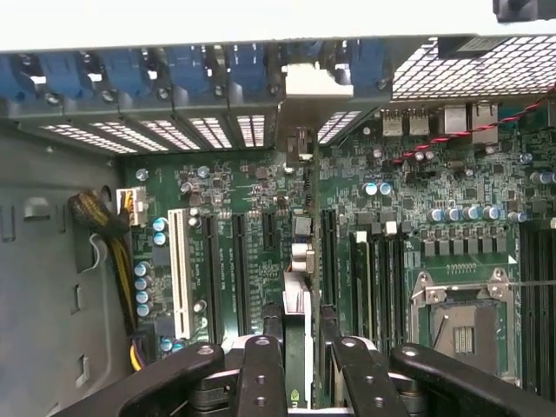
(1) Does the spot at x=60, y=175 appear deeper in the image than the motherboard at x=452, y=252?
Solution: No
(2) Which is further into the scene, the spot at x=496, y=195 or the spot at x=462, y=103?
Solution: spot at x=496, y=195
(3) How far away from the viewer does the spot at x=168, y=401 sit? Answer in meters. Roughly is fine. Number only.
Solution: 0.09
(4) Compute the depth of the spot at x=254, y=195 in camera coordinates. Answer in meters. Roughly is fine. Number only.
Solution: 0.24
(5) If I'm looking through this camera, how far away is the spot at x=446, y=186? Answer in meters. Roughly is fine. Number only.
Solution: 0.24
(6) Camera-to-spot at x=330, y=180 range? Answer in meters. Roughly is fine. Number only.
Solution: 0.24
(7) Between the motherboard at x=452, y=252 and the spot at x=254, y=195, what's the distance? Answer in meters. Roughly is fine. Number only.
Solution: 0.14
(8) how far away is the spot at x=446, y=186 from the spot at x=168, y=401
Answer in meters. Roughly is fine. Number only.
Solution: 0.22
